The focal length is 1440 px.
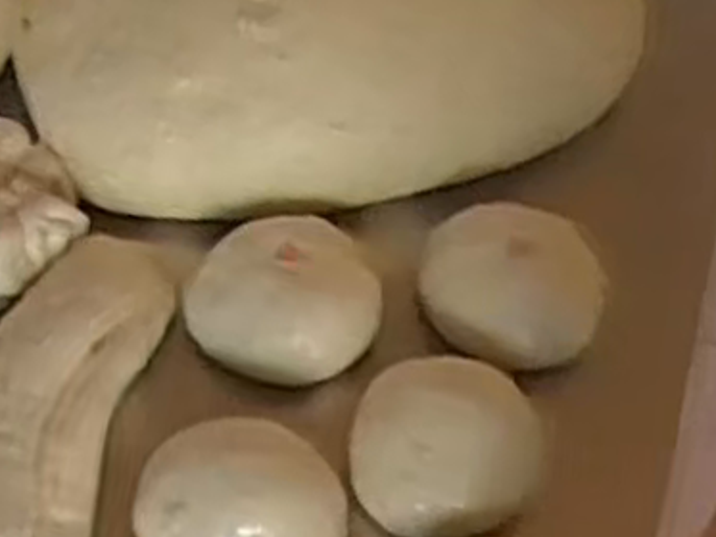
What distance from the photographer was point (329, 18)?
66.5 cm

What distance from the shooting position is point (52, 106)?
2.309ft

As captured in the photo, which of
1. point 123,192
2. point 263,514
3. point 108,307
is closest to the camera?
point 263,514

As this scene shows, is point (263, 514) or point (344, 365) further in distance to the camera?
point (344, 365)

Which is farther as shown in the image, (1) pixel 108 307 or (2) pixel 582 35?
(2) pixel 582 35

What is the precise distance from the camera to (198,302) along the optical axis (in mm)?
637

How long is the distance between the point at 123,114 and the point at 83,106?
0.026m

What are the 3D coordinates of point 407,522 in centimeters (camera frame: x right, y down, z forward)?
(2.0, 10.3, 58.8)

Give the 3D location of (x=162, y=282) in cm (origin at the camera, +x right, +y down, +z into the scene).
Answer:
(-9.0, 0.7, 66.0)

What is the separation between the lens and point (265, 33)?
2.179ft

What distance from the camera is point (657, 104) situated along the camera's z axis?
29.55 inches

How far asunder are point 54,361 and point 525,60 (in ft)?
0.901

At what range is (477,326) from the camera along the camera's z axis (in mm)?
660

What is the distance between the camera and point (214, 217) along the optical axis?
69.8 centimetres

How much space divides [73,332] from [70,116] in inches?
5.28

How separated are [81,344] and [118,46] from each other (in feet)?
0.522

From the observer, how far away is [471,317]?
0.661 meters

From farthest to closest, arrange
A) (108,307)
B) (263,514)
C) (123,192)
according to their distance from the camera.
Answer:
(123,192) → (108,307) → (263,514)

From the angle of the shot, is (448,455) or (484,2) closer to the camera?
(448,455)

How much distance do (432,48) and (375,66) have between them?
0.032 metres

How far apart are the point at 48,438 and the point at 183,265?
139mm

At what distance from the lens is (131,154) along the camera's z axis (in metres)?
0.676

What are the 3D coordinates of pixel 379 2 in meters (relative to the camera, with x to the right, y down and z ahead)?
(0.010, -0.126, 0.677)
